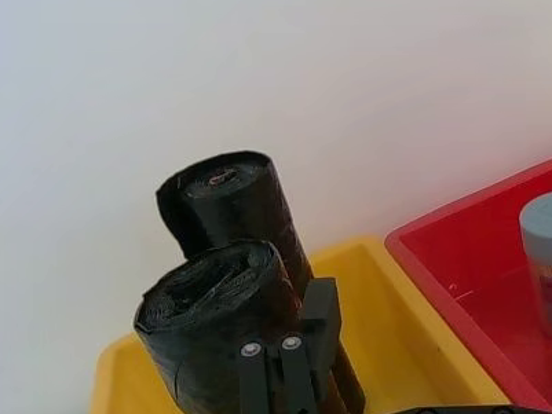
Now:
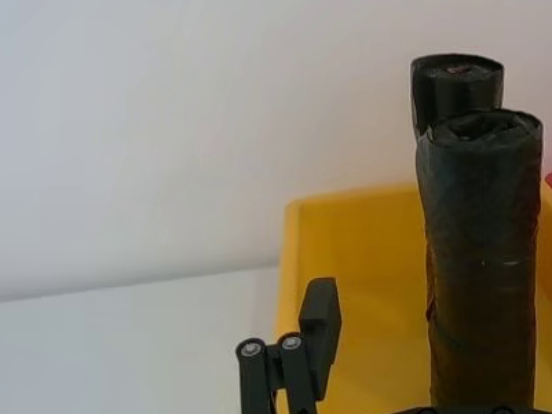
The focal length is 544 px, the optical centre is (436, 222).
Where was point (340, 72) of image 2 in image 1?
[113, 191]
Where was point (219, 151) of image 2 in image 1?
out of view
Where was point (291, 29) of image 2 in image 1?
[32, 161]
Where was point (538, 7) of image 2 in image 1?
[323, 65]
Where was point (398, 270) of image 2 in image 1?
hidden
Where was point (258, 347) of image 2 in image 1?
on the gripper
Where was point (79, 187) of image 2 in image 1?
out of view
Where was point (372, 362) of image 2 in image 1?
out of view
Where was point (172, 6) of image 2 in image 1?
out of view
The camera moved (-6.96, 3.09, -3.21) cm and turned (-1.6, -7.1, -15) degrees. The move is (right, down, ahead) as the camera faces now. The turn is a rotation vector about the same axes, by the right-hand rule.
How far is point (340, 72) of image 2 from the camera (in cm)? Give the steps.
Match in image 1: (113, 191)
Lens distortion: small
With the camera's turn undone = (113, 191) rotated by (1.6, 7.1, 15) degrees = (216, 109)
Parallax in x = 216 − 340 = -124 px
Pixels from centre = 216 − 436 = -220 px
Depth = (focal length × move right − pixels from centre × move ahead) / parallax = (544 × (-6.96) − (-220) × (-3.21)) / (-124) = (-3786.24 − 706.2) / (-124) = -4492.44 / (-124) = 36.2 cm
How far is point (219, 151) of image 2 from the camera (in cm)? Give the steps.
Match in image 1: out of view, so can't triangulate
Depth ≈ 36.7 cm
